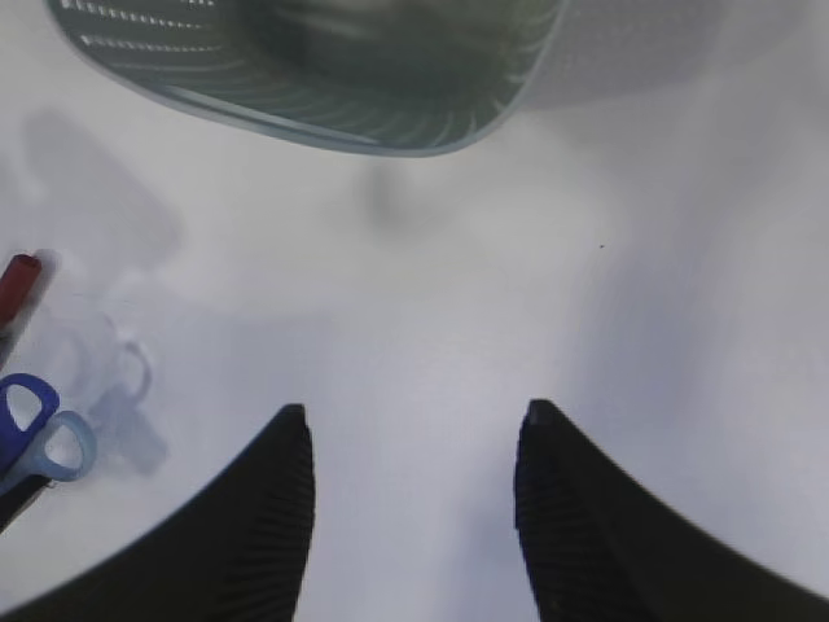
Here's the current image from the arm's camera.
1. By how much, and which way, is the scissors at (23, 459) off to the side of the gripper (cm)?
18.9 centimetres left
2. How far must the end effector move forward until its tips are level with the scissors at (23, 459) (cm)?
around 15.9 centimetres
